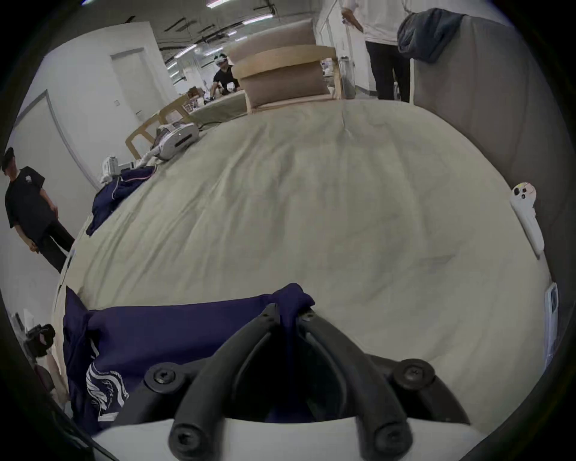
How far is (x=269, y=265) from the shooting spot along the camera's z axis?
15.0 cm

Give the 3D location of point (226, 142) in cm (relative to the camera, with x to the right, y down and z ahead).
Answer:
(-15.6, -22.5, 37.9)

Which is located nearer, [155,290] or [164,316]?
[164,316]

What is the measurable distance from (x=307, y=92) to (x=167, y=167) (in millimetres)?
703

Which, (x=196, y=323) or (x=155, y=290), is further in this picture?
(x=155, y=290)

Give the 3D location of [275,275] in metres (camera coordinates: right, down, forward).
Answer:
(-0.011, 0.038, 0.142)

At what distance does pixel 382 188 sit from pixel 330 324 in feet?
0.535

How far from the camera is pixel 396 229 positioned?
14.2 centimetres

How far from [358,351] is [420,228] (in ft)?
0.449

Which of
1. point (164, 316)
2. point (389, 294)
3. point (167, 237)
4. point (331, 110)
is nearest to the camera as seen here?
point (389, 294)

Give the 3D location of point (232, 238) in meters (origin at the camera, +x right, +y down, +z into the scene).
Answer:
(-0.060, 0.008, 0.178)

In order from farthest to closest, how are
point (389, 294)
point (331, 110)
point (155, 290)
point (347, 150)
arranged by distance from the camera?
1. point (331, 110)
2. point (347, 150)
3. point (155, 290)
4. point (389, 294)

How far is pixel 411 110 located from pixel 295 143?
43.5 cm

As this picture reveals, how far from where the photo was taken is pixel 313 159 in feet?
0.779

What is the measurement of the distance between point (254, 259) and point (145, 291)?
0.157 metres

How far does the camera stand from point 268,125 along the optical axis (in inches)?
15.21

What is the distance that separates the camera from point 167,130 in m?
0.430

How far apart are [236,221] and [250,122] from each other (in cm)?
42.7

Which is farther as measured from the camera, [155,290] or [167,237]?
[167,237]

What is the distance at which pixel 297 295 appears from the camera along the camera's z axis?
4.66 inches

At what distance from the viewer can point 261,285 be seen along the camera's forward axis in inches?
5.49

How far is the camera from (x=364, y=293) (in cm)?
11.7

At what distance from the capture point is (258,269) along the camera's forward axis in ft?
0.490
